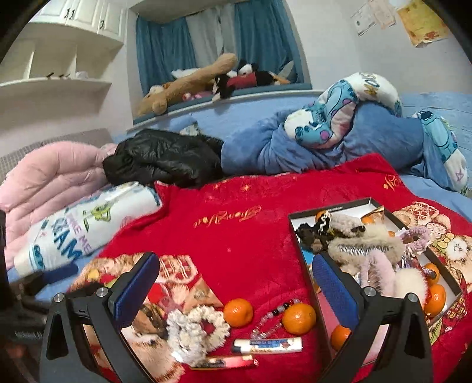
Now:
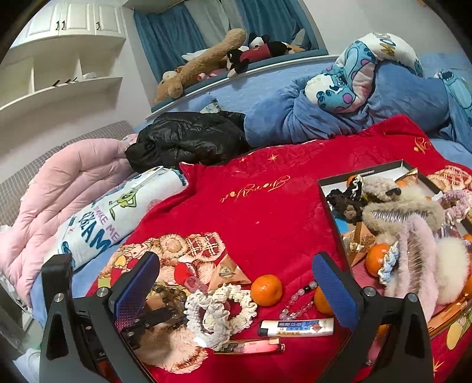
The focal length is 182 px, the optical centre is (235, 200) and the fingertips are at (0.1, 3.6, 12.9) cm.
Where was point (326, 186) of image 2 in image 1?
[295, 220]
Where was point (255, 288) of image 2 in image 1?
[228, 310]
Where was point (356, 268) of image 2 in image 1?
[321, 294]
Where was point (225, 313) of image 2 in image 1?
[201, 332]
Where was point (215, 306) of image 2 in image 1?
[192, 326]
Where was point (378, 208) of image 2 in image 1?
[342, 242]
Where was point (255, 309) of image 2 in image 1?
[228, 329]
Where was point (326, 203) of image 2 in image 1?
[295, 236]
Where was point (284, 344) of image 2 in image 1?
[256, 360]
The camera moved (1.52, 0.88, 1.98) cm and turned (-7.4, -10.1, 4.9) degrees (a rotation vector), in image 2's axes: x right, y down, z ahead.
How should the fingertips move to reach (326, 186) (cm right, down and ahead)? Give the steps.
In image 1: (295, 220)
Lens distortion: small
Corrected for the turn = (295, 220) rotated by (7.4, 10.1, -4.9) degrees = (333, 190)
Disparity in x = 333 − 326 = 7 px, too small to triangulate
Depth ≈ 31.9 cm
Right of the camera ≈ 17.5 cm
Down from the camera ≈ -2.7 cm
Offset = (right, down, depth) − fingertips = (17.5, -2.7, 31.9) − (0.1, 3.6, 12.9) = (17.4, -6.3, 19.0) cm
Between the fingers? no
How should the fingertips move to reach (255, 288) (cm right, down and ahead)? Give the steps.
In image 1: (228, 310)
Lens distortion: too large to triangulate
Depth ≈ 19.0 cm
Right of the camera ≈ 2.3 cm
Down from the camera ≈ 10.0 cm
Offset = (right, down, depth) − fingertips = (2.3, 10.0, 19.0) − (0.1, 3.6, 12.9) = (2.2, 6.4, 6.1) cm
Between the fingers? no
